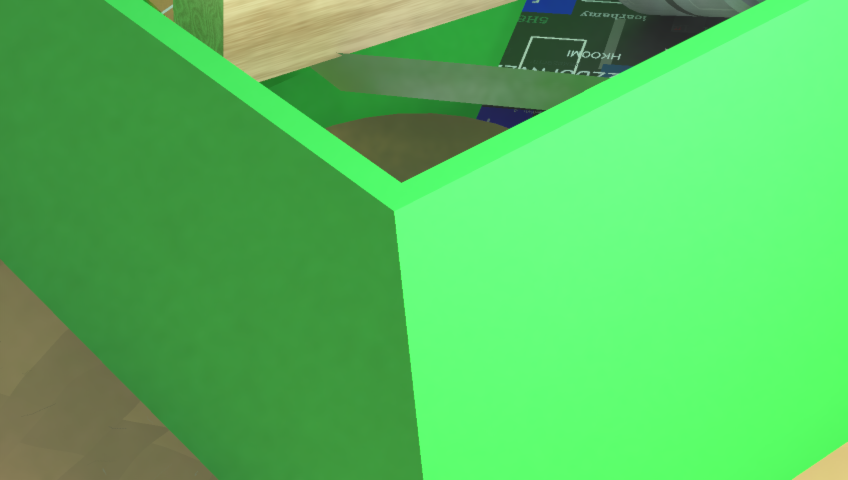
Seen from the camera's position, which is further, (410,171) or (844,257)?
(410,171)

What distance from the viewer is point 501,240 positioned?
0.53 m

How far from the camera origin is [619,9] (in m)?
0.97

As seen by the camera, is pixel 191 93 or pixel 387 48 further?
pixel 387 48

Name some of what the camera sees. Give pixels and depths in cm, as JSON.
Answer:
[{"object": "plate", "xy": [453, 81], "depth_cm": 74.8}]

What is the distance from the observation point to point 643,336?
0.59m

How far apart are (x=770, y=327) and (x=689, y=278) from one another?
61 mm

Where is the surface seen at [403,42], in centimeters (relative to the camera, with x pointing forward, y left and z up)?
(99.0, 1.1, 11.1)

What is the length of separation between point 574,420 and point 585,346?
0.03 meters

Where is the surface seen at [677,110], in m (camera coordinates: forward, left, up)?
(0.551, -0.079, 0.040)

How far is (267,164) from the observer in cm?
55.1

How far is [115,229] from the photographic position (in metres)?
0.70

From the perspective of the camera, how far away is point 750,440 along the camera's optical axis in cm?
66.9

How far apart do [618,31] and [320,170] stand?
0.46m

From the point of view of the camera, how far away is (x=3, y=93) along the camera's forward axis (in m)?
0.74

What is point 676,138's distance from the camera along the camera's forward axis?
0.56 meters

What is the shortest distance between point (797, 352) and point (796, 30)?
0.14 m

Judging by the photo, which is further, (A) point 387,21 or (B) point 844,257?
(A) point 387,21
